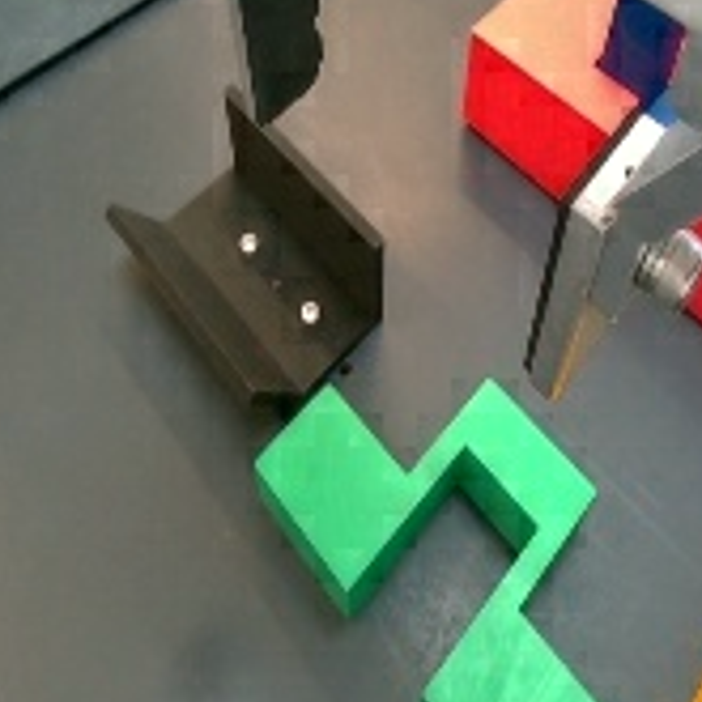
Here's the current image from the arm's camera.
quick q: the point at (316, 291) farther from cam than the point at (585, 593)? Write 1 for yes and 0 for no. 1
Between the point at (312, 325) and the point at (210, 151), which is at greater depth? point at (210, 151)
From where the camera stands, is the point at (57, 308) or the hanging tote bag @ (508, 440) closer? not found
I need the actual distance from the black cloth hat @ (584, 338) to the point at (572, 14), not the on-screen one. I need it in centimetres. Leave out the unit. not in the image
